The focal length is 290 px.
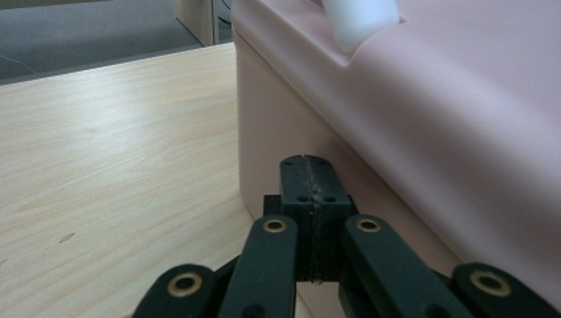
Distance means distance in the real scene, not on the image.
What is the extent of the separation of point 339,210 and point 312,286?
0.095 metres

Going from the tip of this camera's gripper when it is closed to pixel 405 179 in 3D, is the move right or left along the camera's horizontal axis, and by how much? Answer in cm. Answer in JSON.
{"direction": "right", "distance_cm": 2.3}

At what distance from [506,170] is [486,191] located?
0.040 feet

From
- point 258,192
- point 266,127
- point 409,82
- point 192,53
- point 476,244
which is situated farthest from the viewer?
point 192,53

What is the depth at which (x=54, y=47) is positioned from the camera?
1.455 metres

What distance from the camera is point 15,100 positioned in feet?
0.875

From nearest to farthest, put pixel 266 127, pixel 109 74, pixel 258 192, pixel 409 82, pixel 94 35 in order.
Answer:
pixel 409 82 < pixel 266 127 < pixel 258 192 < pixel 109 74 < pixel 94 35

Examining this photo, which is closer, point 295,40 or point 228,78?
point 295,40

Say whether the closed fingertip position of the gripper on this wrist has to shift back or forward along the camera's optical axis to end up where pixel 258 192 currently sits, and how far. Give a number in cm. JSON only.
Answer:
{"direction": "forward", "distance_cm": 7.6}

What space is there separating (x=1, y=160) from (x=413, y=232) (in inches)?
11.27

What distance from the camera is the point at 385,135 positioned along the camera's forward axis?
77 mm

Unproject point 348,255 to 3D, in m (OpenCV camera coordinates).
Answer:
(0.016, 0.023, 0.069)

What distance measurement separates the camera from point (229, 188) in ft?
0.729

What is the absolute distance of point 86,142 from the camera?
0.783 feet

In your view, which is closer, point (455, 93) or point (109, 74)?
point (455, 93)

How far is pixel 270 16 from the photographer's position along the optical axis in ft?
0.337

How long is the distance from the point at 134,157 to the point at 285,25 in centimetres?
18.8

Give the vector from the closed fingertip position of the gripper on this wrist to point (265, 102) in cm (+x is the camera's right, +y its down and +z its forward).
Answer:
(-1.7, -3.6, 3.4)

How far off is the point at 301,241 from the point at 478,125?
5.6 cm

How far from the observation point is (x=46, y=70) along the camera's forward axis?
131.1cm

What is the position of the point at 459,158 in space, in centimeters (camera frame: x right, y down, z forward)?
(4.0, 0.0, 6.4)

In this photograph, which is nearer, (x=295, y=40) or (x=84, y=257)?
(x=295, y=40)

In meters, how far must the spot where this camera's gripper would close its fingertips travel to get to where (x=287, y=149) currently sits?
0.030

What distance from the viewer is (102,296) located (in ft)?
0.530

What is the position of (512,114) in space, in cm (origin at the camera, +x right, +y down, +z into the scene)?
(5.4, -1.0, 6.6)

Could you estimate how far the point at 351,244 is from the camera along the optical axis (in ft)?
0.222

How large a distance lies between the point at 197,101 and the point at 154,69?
80 millimetres
